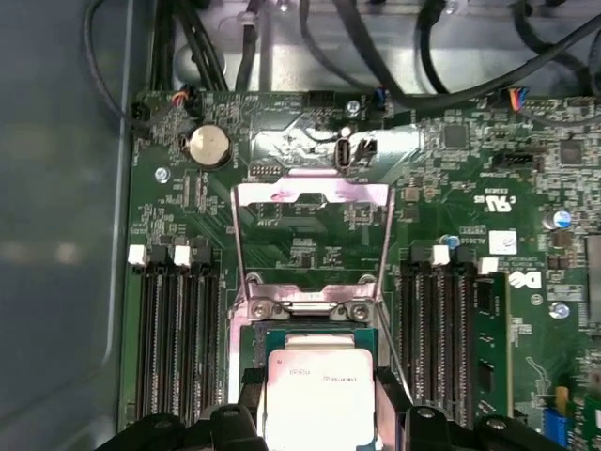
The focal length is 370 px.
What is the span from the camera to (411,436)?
95 millimetres

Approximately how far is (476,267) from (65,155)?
0.584ft

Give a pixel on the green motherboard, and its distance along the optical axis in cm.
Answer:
(451, 188), 18.4 cm

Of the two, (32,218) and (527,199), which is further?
(527,199)

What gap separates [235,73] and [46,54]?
97 millimetres

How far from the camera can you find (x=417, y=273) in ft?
0.572

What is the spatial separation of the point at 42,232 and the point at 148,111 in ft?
0.277

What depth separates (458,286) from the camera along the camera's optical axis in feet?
0.572

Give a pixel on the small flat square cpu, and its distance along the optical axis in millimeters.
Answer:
[318,398], 148 millimeters

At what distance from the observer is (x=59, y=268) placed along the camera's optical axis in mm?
137

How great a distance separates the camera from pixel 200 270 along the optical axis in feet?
0.552

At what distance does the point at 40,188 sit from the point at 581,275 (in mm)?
236

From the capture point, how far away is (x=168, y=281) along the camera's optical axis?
176mm

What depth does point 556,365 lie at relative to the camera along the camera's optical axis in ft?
0.580

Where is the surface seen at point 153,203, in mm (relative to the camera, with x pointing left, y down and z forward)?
(72, -13, 185)

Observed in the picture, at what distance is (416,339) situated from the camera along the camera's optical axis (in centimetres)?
17.5

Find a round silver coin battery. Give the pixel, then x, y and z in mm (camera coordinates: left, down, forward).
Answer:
(208, 147), at (43, -40, 181)

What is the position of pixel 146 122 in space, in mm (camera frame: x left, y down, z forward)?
(71, -50, 173)

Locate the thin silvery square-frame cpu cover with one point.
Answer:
(309, 184)

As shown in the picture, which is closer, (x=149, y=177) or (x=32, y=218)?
(x=32, y=218)

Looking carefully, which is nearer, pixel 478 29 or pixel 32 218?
pixel 32 218
